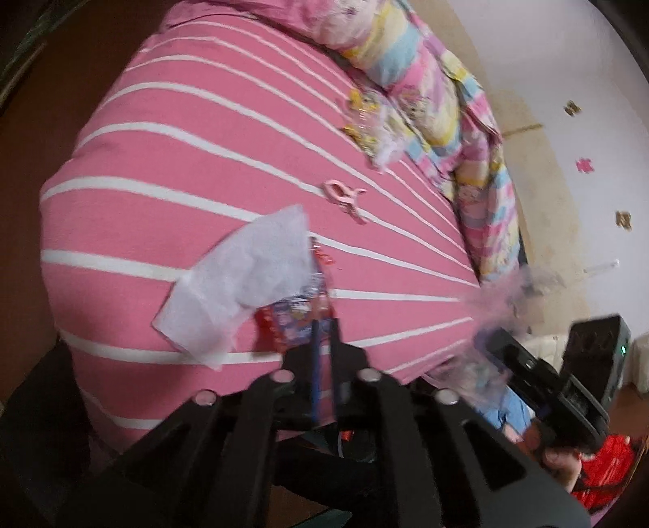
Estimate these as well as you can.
In terms of distance to the camera, between the spot at pixel [441, 395] and the spot at pixel [375, 98] the larger belongs to the spot at pixel [375, 98].
In the comparison between the spot at pixel [355, 146] and the spot at pixel [407, 174], the closer to the camera is the spot at pixel [355, 146].
Measured from the camera, the spot at pixel [238, 139] is 23.3 cm away.
In this image, the depth of the spot at pixel [145, 258] is roughly 15.5 cm.
From the viewpoint of this photo, the spot at pixel [228, 407] is 6.7 cm away.
